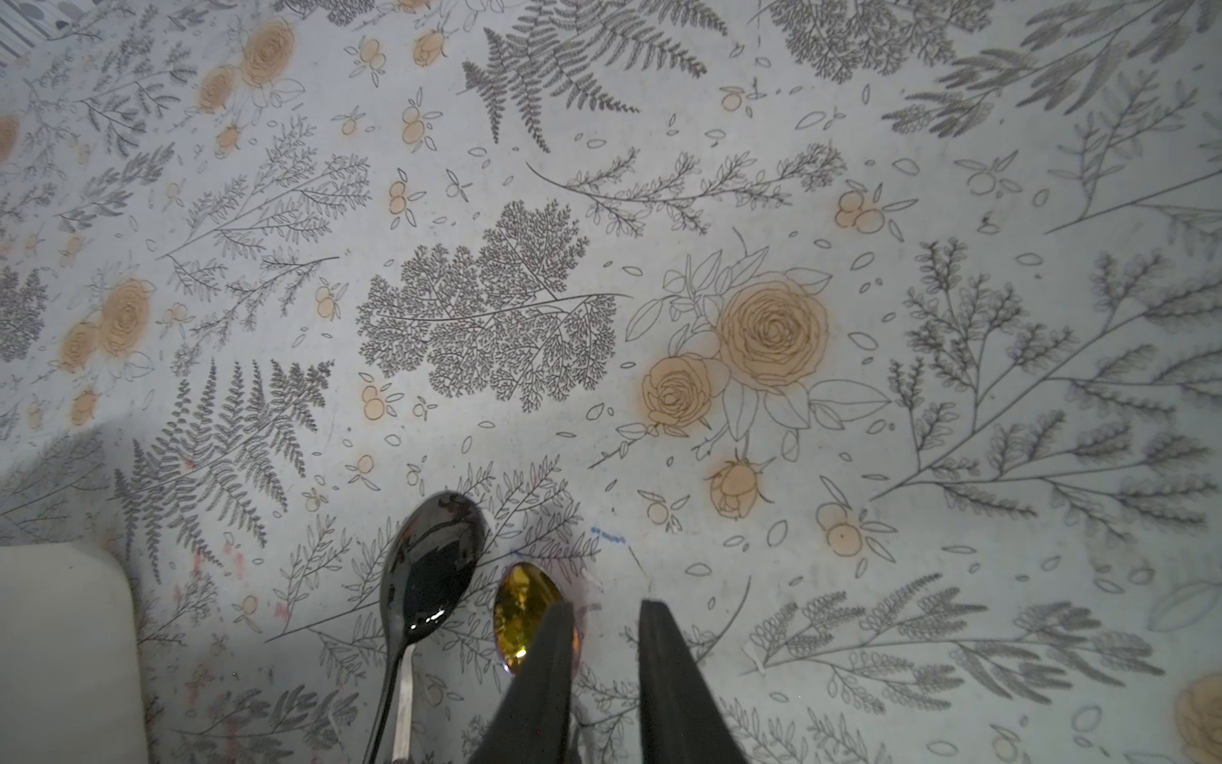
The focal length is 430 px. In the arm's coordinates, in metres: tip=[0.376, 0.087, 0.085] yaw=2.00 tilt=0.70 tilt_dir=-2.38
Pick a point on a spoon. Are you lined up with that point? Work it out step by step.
Spoon: at (435, 550)
Where the gripper would land if it went straight down: (655, 565)
Gap right in the image: about -0.086 m
Gap up in the image: about 0.002 m
Image right, in the arm's axes = (cos(yaw), sin(yaw)) = (cos(2.00), sin(2.00)) = (-0.416, 0.909)
Image up, in the arm's axes = (-sin(yaw), cos(yaw)) = (-0.909, -0.416)
Move = gap right * image right + gap up * image up = -0.086 * (-0.416, 0.909) + 0.002 * (-0.909, -0.416) = (0.034, -0.079) m
New position = tip + move = (0.376, 0.087) + (0.034, -0.079) = (0.410, 0.008) m
Distance to move = sqrt(0.034^2 + (-0.079)^2) = 0.086 m
Lined up (within 0.02 m)? 0.086 >= 0.02, so no
